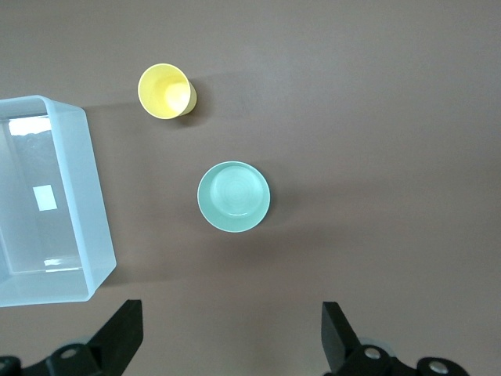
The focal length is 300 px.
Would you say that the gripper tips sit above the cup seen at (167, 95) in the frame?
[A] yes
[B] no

B

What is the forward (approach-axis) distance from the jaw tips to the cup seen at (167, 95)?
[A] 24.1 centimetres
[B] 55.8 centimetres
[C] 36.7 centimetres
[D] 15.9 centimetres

C

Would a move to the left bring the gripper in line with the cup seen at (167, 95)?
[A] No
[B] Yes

B

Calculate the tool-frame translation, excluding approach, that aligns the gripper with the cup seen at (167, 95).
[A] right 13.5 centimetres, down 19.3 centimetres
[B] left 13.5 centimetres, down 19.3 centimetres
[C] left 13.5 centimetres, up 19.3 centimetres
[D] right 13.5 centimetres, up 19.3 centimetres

C

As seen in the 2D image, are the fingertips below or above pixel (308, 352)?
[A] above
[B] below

A

